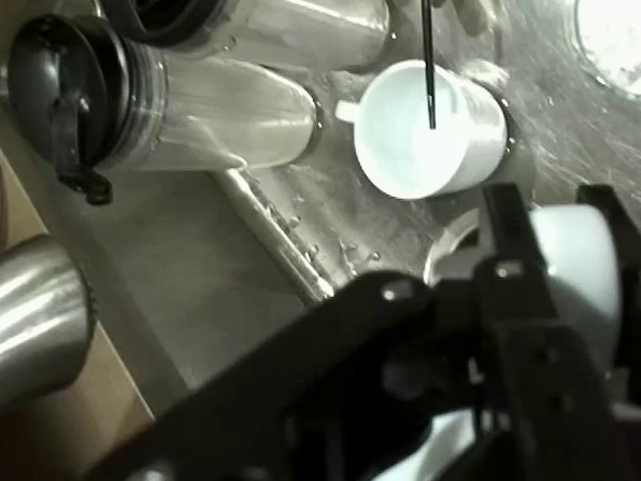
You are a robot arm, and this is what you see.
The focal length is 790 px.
Input: If the wrist turned the camera toward the white cup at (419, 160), would it be turning right or left?
Output: right
Input: Which way should a virtual pan shift the view, left or right, so that the white cup drifts toward the edge?
Output: left
